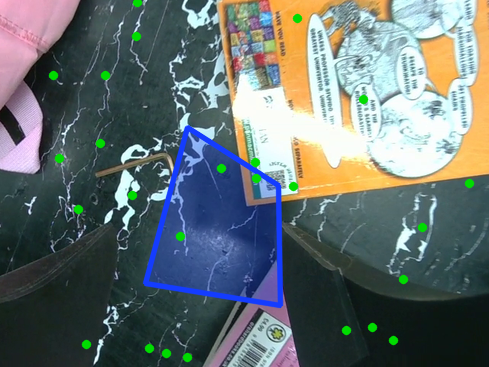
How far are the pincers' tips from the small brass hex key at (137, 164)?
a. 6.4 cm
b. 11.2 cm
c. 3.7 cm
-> b.
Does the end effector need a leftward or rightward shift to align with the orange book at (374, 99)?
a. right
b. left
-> a.
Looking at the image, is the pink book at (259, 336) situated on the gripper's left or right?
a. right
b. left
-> a.
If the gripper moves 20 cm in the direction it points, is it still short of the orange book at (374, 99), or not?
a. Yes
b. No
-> b.
